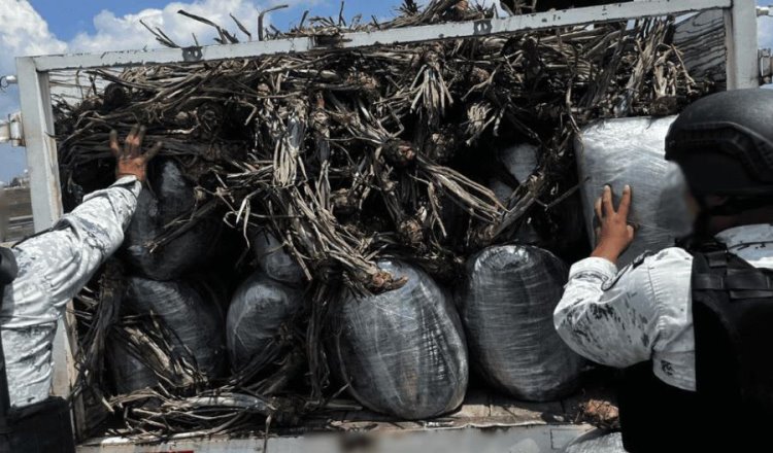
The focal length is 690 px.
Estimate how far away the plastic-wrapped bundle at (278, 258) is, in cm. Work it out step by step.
Edges: (255, 232), (300, 284)
Actual size: about 24.9 cm
Size in the image = sqrt((300 - 255)^2 + (284 - 232)^2) = 69 px
Distance from the camera = focal length * actual size / size in the image = 690 * 24.9 / 69 = 249.0 cm
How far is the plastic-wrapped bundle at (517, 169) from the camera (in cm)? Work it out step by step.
Edges: (534, 146), (491, 190)
Actual size: about 23.3 cm
Size in the image = sqrt((534 - 491)^2 + (190 - 146)^2) = 62 px
Distance from the camera = focal length * actual size / size in the image = 690 * 23.3 / 62 = 259.3 cm
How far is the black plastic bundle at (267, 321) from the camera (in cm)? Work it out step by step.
Edges: (300, 291), (232, 369)
Actual size: about 38.8 cm
Size in the image = sqrt((300 - 232)^2 + (369 - 291)^2) = 103 px
Distance from the camera = focal length * actual size / size in the image = 690 * 38.8 / 103 = 259.9 cm
